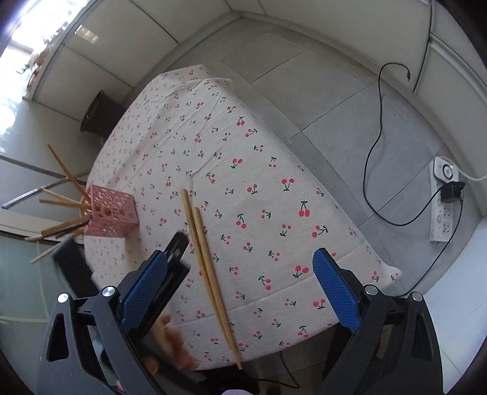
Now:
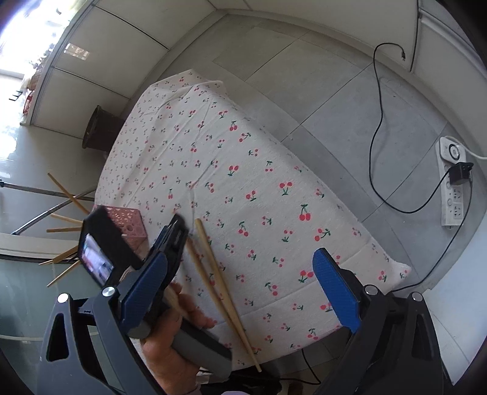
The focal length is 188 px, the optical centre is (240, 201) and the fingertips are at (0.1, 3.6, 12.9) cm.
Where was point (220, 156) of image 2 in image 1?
[224, 149]
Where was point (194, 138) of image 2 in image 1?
[200, 129]
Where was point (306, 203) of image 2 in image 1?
[306, 200]
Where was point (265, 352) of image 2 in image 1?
[252, 349]
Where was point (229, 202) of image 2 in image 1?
[229, 194]
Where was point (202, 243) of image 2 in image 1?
[197, 232]
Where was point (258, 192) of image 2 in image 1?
[260, 186]
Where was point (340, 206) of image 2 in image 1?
[337, 207]
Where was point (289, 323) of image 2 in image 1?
[280, 319]
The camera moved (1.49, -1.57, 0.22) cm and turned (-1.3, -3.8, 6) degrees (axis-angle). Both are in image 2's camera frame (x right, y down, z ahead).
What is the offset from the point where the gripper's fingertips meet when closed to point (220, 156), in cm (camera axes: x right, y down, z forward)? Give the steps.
Same point in image 1: (224, 149)
Lens distortion: small
Without the rotation = (224, 149) rotated by (1.3, 3.8, -6) degrees = (231, 146)
Disparity in x = 231 − 220 = 11 px
Pixels from centre = 231 − 240 = -9 px
Depth = (focal length × move right − pixels from centre × move ahead) / disparity = (188 × 1.49 − (-9) × 0.22) / 11 = (280.12 − (-1.98)) / 11 = 282.1 / 11 = 25.6 cm
Right of the camera = (x − centre x) × depth / focal length = (220 − 240) × 25.6 / 188 = -2.7 cm
Down from the camera = (y − centre y) × depth / focal length = (156 − 201) × 25.6 / 188 = -6.1 cm
From the fingertips = (right, down, depth) − fingertips = (-2.7, -6.1, 25.6) − (0.1, 3.6, 12.9) = (-2.8, -9.7, 12.7) cm
Would the fingertips close on that exact spot? no
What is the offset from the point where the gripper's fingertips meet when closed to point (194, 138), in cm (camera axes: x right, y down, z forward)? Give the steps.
Same point in image 1: (200, 129)
Lens distortion: too large to triangulate
Depth ≈ 28.7 cm
Right of the camera ≈ -7.4 cm
Down from the camera ≈ -10.2 cm
From the fingertips = (right, down, depth) − fingertips = (-7.4, -10.2, 28.7) − (0.1, 3.6, 12.9) = (-7.5, -13.8, 15.8) cm
Would the fingertips close on that exact spot? no
